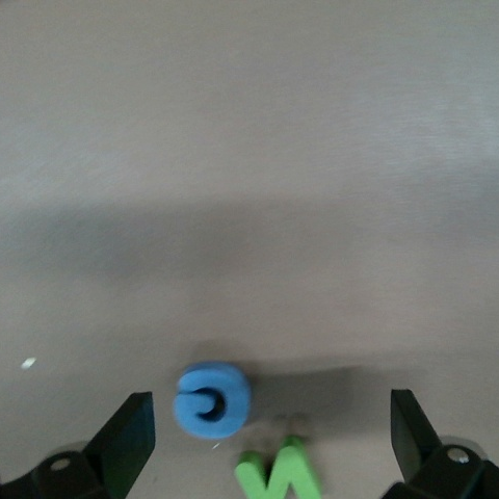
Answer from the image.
whats the distance gripper tips -> the green letter at (x=281, y=473)
A: 3.7 cm
B: 7.0 cm
C: 1.9 cm
D: 13.5 cm
=> A
To get my fingers lined up with the blue letter at (x=212, y=398), which way and how far do I move sideways?
A: right 2.5 cm
B: left 2.5 cm
=> B
